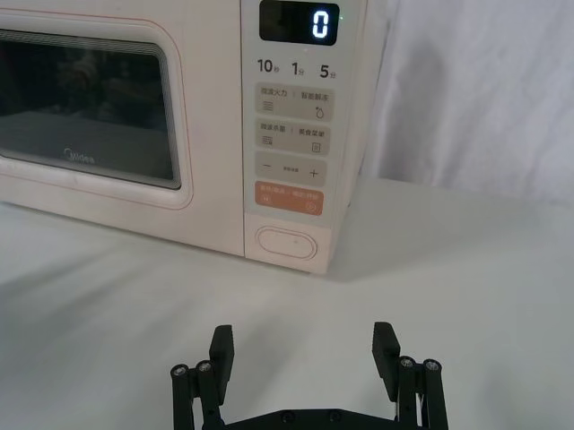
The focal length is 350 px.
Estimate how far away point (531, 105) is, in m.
0.511
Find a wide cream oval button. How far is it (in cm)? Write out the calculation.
Pixel: (287, 242)
Endpoints: (256, 236), (317, 248)
Size in the image = √((317 - 256)² + (248 - 236)²) = 62 px
True size ≈ 5.7 cm
Depth = focal length × true size / size in the image = 350 × 5.7 / 62 = 32.2 cm
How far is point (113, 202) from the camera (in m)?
0.361
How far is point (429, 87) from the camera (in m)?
0.535
